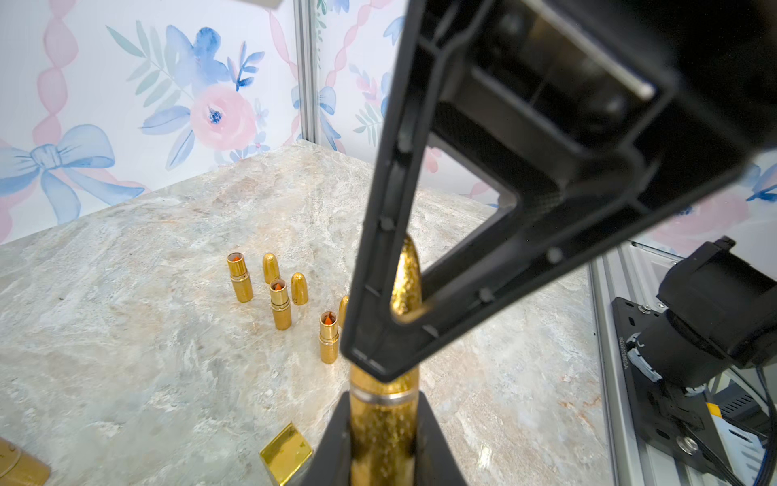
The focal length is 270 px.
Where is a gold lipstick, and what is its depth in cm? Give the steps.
Location: (238, 272)
Edges: (233, 252), (247, 301)
Size in the image = sqrt((247 - 233)^2 + (301 - 252)^2) = 51 px
Physical size: about 6.0 cm
Depth = focal length * physical size / size in the image = 270 * 6.0 / 51 = 31.8 cm
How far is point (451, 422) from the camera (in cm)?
25.5
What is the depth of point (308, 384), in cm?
26.7
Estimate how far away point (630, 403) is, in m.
0.282
